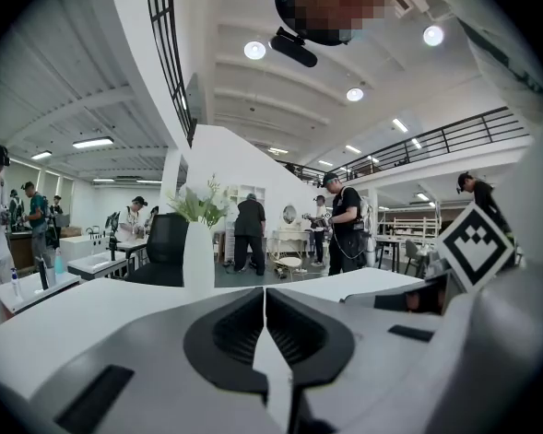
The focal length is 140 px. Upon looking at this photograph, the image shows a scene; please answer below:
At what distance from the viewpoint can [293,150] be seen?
930.9cm

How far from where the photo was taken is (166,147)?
2.76 meters

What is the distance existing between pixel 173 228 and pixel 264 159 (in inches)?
135.90

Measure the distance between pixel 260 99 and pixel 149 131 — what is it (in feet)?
16.89

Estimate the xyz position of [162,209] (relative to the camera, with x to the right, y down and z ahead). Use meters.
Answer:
(-2.185, -0.153, 2.351)

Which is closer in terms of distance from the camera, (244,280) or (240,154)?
(244,280)

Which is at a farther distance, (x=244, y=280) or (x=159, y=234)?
(x=244, y=280)

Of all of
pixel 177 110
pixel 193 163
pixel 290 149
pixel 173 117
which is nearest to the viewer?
pixel 173 117

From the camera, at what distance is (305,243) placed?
4.41 meters

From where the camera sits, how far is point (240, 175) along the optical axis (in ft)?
12.38

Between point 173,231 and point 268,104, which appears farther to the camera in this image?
point 268,104

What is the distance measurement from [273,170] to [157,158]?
11.860ft

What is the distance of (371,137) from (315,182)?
398.7cm

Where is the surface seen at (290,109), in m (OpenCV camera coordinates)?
(0.980, -5.152, 5.680)

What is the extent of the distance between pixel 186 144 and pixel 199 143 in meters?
0.54

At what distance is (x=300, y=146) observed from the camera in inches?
361.55

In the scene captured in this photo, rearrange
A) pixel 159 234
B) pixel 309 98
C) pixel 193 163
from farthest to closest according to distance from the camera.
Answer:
1. pixel 309 98
2. pixel 193 163
3. pixel 159 234

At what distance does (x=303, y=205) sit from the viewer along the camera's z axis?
4.78 meters

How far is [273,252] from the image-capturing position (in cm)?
408.9

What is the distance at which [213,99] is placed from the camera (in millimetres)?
4855

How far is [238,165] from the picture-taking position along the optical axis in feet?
12.39

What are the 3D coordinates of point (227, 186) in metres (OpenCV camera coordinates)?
(-1.193, -0.830, 3.611)

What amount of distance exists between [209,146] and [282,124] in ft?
17.23
